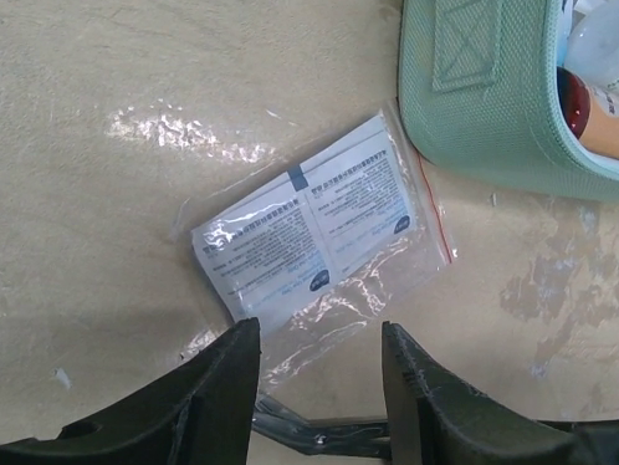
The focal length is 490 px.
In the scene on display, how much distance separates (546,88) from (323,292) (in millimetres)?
114

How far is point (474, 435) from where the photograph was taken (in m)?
0.063

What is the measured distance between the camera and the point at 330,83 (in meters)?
0.209

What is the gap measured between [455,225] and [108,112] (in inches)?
6.59

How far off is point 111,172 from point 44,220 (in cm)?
2.7

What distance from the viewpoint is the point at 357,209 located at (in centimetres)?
20.9

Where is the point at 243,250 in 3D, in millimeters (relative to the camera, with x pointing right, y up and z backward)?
(-25, -7, -185)

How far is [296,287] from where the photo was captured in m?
0.198

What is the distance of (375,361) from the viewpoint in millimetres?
232

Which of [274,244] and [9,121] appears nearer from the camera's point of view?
[9,121]

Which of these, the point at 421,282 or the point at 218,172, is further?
the point at 421,282

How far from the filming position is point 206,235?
0.180 meters

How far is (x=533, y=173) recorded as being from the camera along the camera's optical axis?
19.4 cm

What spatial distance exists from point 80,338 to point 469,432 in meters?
0.149

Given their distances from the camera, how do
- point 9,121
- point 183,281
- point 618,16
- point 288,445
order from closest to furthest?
point 9,121, point 183,281, point 288,445, point 618,16

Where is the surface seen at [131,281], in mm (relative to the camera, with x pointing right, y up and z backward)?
(-64, -18, -179)

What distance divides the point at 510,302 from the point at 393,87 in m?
0.141

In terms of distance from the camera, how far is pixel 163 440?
6.6cm

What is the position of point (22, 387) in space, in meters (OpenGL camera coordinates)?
(-0.096, -0.052, -0.166)

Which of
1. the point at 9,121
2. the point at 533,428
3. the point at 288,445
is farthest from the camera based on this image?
the point at 288,445

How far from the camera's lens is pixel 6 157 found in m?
0.160

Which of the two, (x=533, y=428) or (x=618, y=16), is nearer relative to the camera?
(x=533, y=428)

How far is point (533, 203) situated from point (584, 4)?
112mm
